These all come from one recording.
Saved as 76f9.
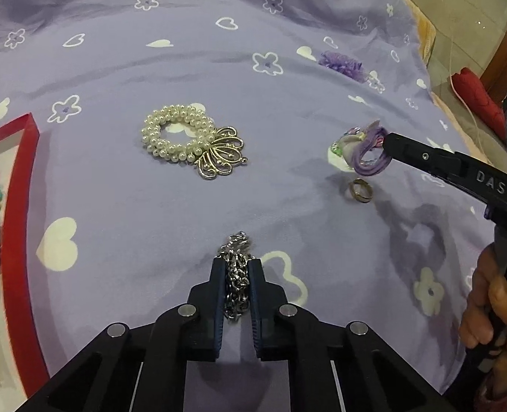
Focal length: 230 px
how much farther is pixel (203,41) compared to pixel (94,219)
130 mm
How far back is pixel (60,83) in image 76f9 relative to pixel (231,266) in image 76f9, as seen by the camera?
52 mm
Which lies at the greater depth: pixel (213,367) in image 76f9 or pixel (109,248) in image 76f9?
pixel (109,248) in image 76f9
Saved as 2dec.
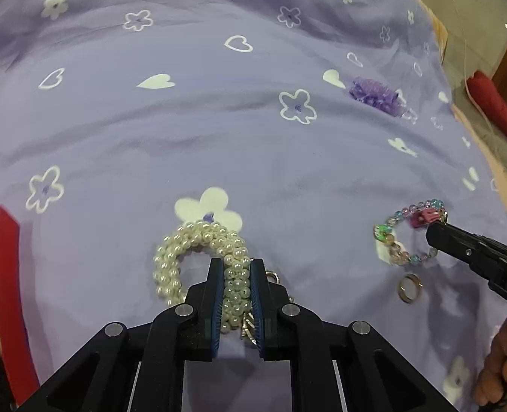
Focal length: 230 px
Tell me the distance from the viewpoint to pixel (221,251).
130 mm
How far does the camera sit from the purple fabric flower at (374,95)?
250 mm
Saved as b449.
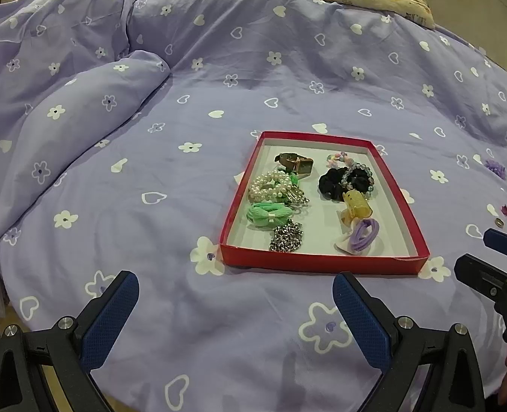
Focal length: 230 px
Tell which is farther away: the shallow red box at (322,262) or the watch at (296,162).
the watch
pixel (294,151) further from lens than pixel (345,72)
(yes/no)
no
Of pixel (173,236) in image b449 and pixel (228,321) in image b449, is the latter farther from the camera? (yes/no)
no
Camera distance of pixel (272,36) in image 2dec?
283 mm
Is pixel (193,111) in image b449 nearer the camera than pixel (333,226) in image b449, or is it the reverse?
pixel (333,226) in image b449
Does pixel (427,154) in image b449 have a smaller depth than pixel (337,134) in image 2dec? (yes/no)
no
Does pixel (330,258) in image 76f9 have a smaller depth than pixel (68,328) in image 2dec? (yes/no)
no
